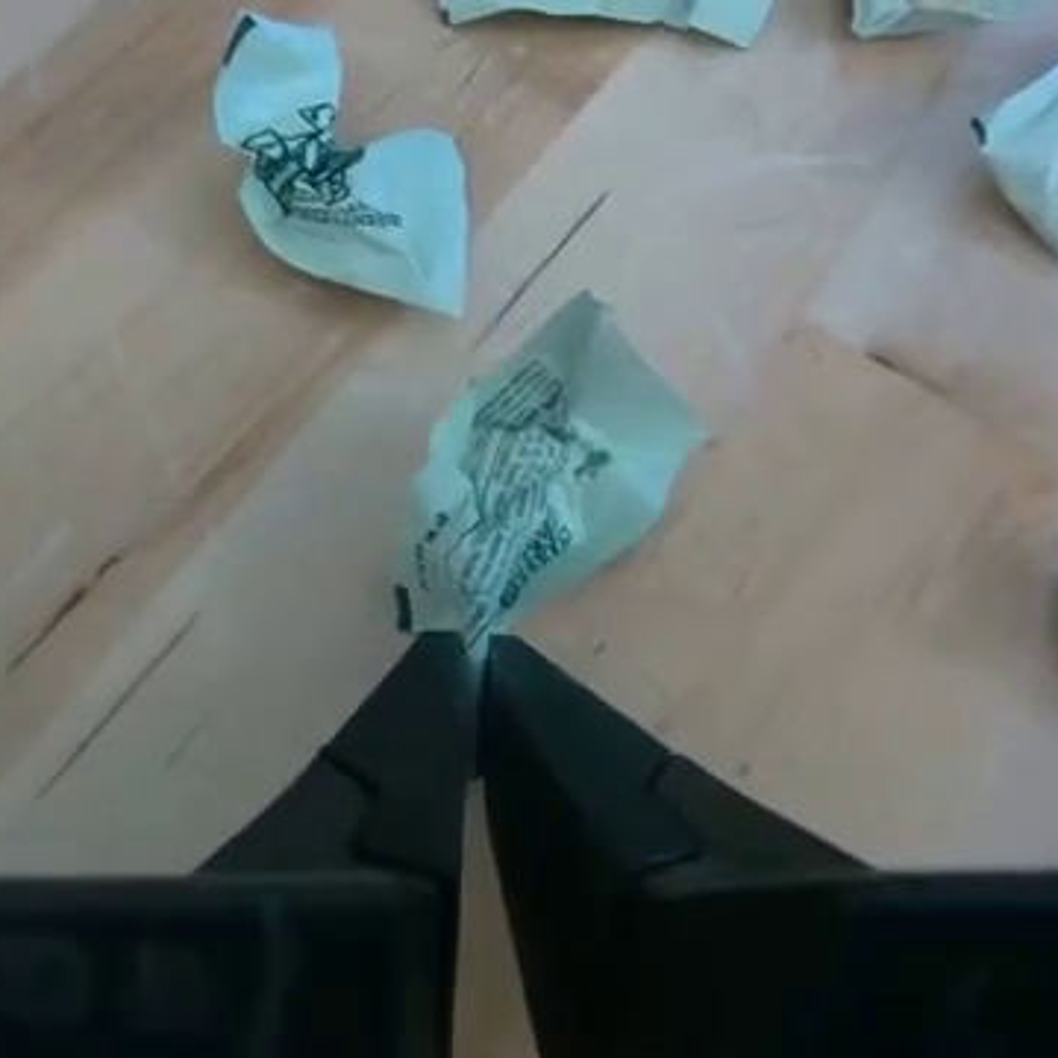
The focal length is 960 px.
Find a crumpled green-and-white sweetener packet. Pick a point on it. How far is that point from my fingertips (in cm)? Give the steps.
Where the fingertips would meet: pixel (491, 686), depth ≈ 10.9 cm
Crumpled green-and-white sweetener packet: pixel (533, 492), depth ≈ 11.3 cm
Forward = object depth - fingertip depth = 11.3 - 10.9 = 0.4 cm
Right of the fingertips ≈ 0.5 cm
Down from the fingertips ≈ -2.2 cm
Straight-line distance = √(forward² + right² + down²) = √(0.4² + 0.5² + (-2.2)²) = 2.3 cm
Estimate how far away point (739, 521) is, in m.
0.122
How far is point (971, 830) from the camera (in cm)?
10.8
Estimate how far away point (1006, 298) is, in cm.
14.1
